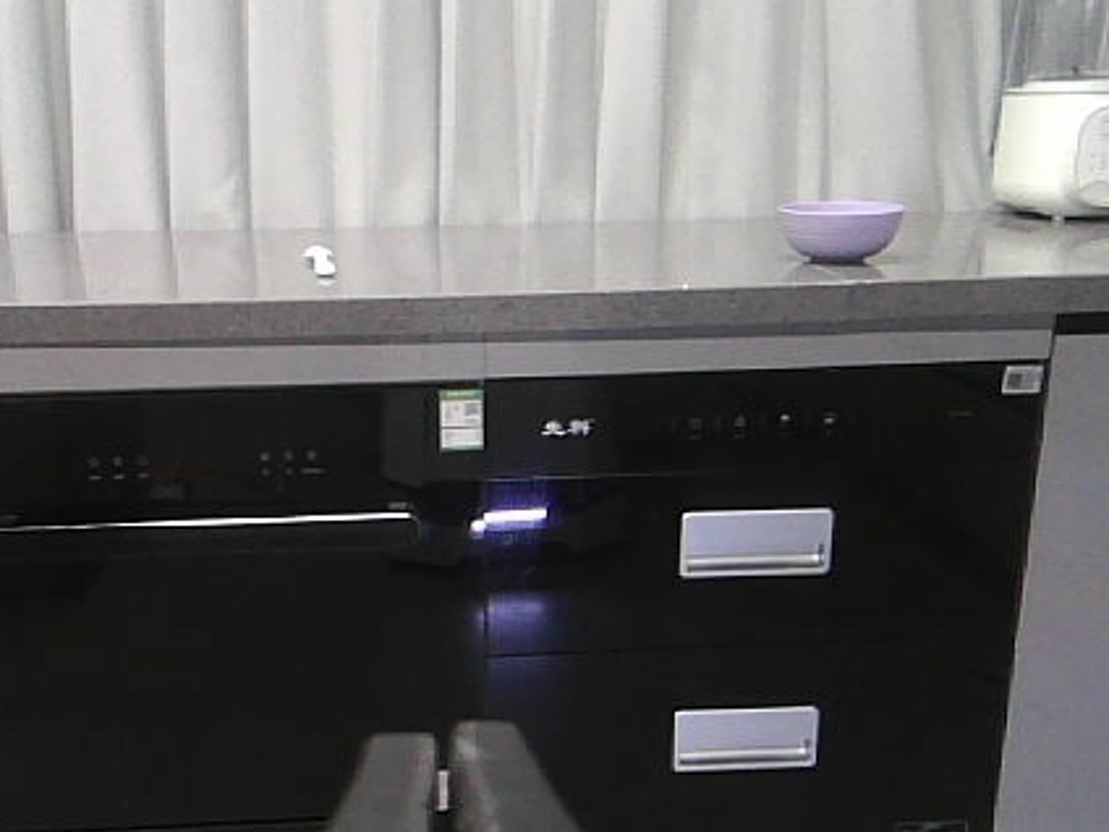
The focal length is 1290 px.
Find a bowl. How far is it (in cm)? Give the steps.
Position in the image: (825, 228)
Endpoints: (783, 231), (895, 231)
Size in pixels = 895 - 783 = 112 px
True size ≈ 11.5 cm
Depth = focal length × true size / size in pixels = 1290 × 11.5 / 112 = 132.5 cm
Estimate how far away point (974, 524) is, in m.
1.39
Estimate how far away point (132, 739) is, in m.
1.42
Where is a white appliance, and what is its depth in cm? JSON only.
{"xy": [1094, 74], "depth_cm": 175.4}
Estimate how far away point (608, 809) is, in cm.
148.5
